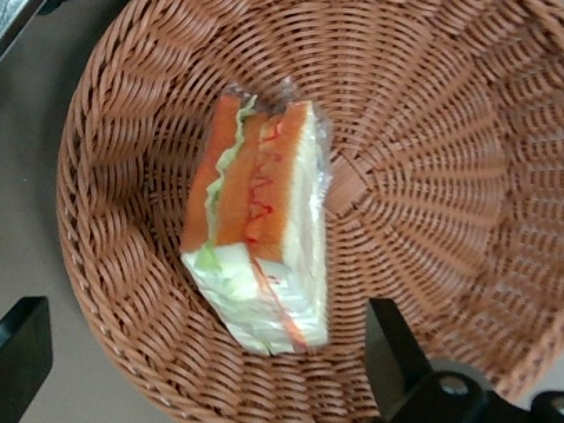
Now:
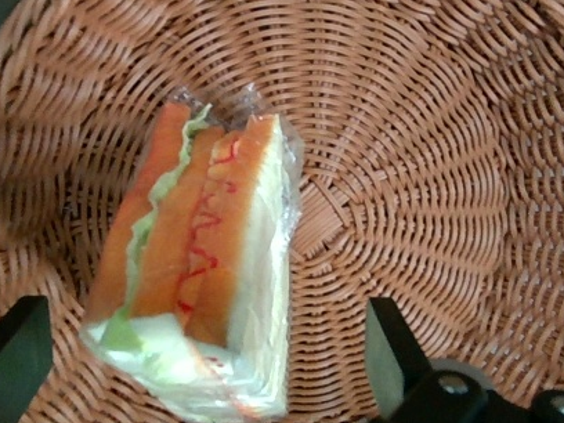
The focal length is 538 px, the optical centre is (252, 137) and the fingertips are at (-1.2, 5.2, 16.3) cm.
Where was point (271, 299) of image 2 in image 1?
[312, 243]
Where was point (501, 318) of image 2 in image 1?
[506, 262]
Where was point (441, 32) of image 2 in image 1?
[444, 25]
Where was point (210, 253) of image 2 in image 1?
[266, 203]
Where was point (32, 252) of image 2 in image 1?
[123, 217]
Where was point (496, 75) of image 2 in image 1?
[492, 58]
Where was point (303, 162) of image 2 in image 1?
[332, 138]
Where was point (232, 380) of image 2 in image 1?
[286, 295]
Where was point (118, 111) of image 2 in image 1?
[182, 104]
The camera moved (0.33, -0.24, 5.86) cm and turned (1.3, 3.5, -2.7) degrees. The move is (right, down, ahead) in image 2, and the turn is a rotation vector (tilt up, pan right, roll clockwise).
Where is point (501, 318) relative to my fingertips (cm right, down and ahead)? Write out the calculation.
In image 1: (506, 262)
Lens distortion: small
With the camera's turn undone = (506, 262) rotated by (-1.3, -3.5, 2.7) degrees = (462, 282)
Parallax in x = 462 - 501 = -39 px
Pixels from centre = 462 - 252 = 210 px
Depth = (focal length · move right - pixels from centre · move ahead) / parallax = (538 · 0.33 - 210 · 5.86) / (-39) = (177.54 - 1230.6) / (-39) = -1053.06 / (-39) = 27.0 cm
Right of the camera ≈ 12.5 cm
Down from the camera ≈ 9.2 cm
From the fingertips = (right, down, depth) - fingertips = (12.5, 9.2, 27.0) - (-1.2, 5.2, 16.3) = (13.7, 4.0, 10.7) cm
Would the fingertips close on that exact spot? no
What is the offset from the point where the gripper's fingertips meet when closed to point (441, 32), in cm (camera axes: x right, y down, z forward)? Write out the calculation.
In image 1: (444, 25)
Lens distortion: small
With the camera's turn undone = (444, 25) rotated by (-1.3, -3.5, 2.7) degrees = (412, 48)
Parallax in x = 412 - 441 = -29 px
Pixels from centre = 412 - 252 = 160 px
Depth = (focal length · move right - pixels from centre · move ahead) / parallax = (538 · 0.33 - 160 · 5.86) / (-29) = (177.54 - 937.6) / (-29) = -760.06 / (-29) = 26.2 cm
Right of the camera = (x - centre x) · depth / focal length = (441 - 252) · 26.2 / 538 = 9.2 cm
Down from the camera = (y - centre y) · depth / focal length = (32 - 137) · 26.2 / 538 = -5.1 cm
From the fingertips = (right, down, depth) - fingertips = (9.2, -5.1, 26.2) - (-1.2, 5.2, 16.3) = (10.4, -10.3, 9.9) cm
Would the fingertips close on that exact spot? no
